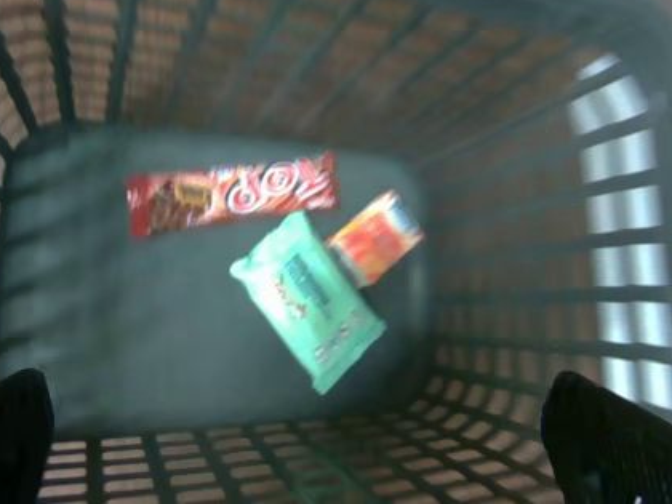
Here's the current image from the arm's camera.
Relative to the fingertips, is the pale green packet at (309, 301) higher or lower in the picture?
The pale green packet at (309, 301) is higher in the picture.

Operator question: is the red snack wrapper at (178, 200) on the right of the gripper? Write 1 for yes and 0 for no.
0

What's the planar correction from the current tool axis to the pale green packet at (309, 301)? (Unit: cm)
You'd move 1.3 centimeters right and 17.9 centimeters down.

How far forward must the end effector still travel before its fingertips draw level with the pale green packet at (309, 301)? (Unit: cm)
That'd be 28.4 centimeters.

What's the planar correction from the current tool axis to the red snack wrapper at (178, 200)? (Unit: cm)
Go 8.9 centimeters left and 9.4 centimeters down.

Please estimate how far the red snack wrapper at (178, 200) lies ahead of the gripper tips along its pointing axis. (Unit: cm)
About 29.8 centimeters, forward only.

